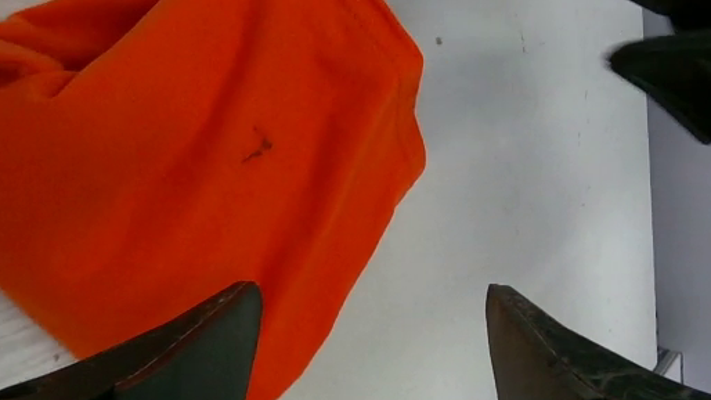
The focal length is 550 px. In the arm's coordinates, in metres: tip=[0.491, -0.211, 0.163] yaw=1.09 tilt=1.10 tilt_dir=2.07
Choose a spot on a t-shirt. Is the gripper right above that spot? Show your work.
T-shirt: at (194, 161)
Spot straight below the gripper: (196, 267)
Error right in the picture ≈ 0.001 m
Error up in the picture ≈ 0.042 m
Picture right, in the arm's axes = (cos(yaw), sin(yaw)) = (cos(1.09), sin(1.09)) = (0.462, 0.887)
Picture up, in the arm's axes = (-sin(yaw), cos(yaw)) = (-0.887, 0.462)
Move = error right * picture right + error up * picture up = 0.001 * (0.462, 0.887) + 0.042 * (-0.887, 0.462) = (-0.037, 0.020) m
Goal = tip + move = (0.491, -0.211) + (-0.037, 0.020) = (0.454, -0.191) m
Length of the move = sqrt((-0.037)^2 + 0.020^2) = 0.042 m
Lined up (within 0.02 m)? 0.042 >= 0.02, so no
